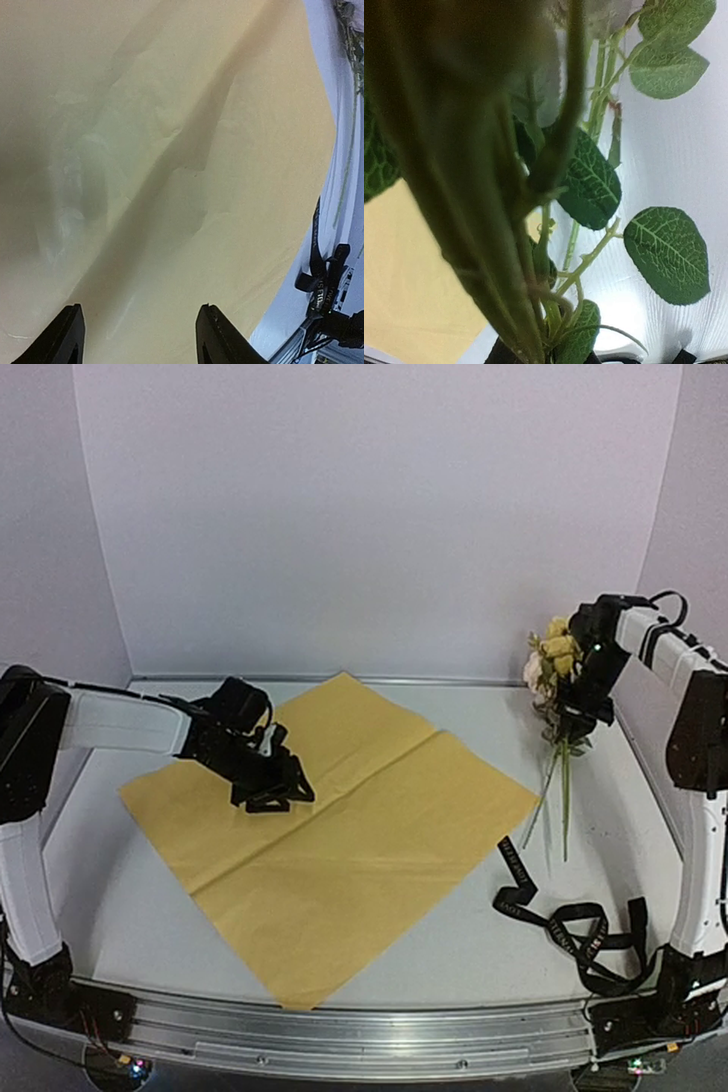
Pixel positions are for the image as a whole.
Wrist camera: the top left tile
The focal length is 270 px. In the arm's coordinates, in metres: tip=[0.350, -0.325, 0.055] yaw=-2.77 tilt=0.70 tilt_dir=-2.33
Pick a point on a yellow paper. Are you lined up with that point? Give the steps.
Yellow paper: pixel (135, 156)
Where the gripper would land, going straight down: (88, 268)
Gap right in the picture ~ 0.030 m
Gap up in the picture ~ 0.057 m
Picture right, in the arm's axes = (cos(yaw), sin(yaw)) = (cos(-2.77), sin(-2.77)) = (-0.932, -0.363)
Picture up, in the arm's axes = (-sin(yaw), cos(yaw)) = (0.363, -0.932)
Move = gap right * picture right + gap up * picture up = 0.030 * (-0.932, -0.363) + 0.057 * (0.363, -0.932) = (-0.007, -0.064) m
New position = tip + move = (0.350, -0.325) + (-0.007, -0.064) = (0.343, -0.389) m
Distance to move = sqrt((-0.007)**2 + (-0.064)**2) = 0.064 m
Lined up (within 0.02 m)? 0.064 >= 0.02, so no
